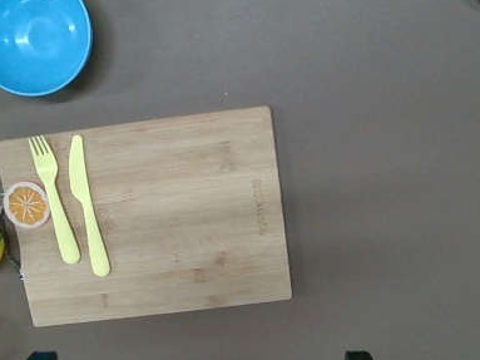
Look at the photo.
- Is the orange at [26, 211] under 70 mm wide? Reply YES or NO.
= YES.
- Tell me: right or left, which way does the orange at [26, 211] have to move to be centred across the width of the photo?
= right
